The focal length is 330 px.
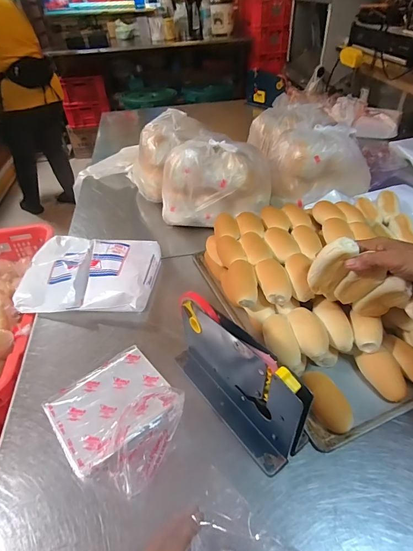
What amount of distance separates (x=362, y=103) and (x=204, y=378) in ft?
3.967

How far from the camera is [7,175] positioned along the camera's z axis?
232.7 cm

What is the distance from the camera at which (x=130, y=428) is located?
44.0 centimetres

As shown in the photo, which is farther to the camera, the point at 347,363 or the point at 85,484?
the point at 347,363

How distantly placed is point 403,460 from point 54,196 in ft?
7.714

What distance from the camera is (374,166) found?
96.3cm

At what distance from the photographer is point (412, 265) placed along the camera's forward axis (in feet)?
1.348

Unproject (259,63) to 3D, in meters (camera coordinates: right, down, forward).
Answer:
(0.394, -1.579, 2.494)

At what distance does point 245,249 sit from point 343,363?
0.798 ft

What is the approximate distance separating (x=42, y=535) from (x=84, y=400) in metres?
0.154

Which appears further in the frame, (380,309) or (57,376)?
(57,376)

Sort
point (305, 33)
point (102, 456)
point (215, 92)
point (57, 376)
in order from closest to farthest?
point (102, 456) → point (57, 376) → point (305, 33) → point (215, 92)

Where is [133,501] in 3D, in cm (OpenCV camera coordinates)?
(-8.4, 26.3, 38.5)

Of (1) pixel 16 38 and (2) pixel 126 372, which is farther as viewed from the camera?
(1) pixel 16 38

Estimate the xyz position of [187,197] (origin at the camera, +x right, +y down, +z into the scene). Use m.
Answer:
(-0.041, -0.172, 0.739)

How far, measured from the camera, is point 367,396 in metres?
0.472

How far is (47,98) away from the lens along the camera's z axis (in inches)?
69.72

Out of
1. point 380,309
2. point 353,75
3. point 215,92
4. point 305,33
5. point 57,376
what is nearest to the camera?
point 380,309

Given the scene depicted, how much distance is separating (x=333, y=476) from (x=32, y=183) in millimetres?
2285

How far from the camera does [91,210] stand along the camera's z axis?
2.999ft

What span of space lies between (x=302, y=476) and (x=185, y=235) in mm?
575

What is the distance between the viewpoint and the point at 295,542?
0.355 m

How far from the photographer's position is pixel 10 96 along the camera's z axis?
1701mm
